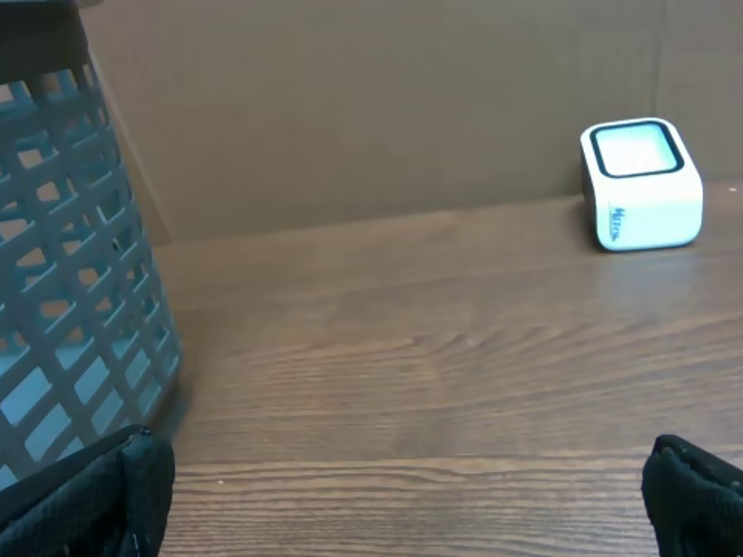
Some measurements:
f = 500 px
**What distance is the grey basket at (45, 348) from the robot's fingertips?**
21.5 centimetres

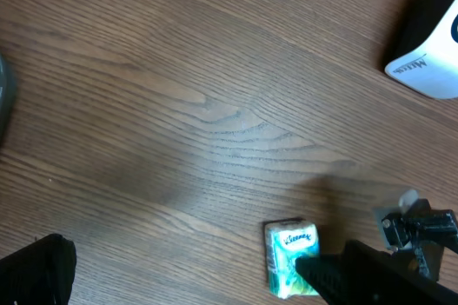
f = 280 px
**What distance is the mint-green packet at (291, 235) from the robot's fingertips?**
21.6 centimetres

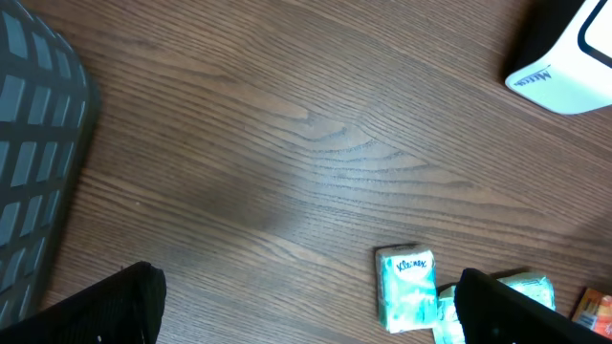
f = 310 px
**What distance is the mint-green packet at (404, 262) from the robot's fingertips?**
21.6 centimetres

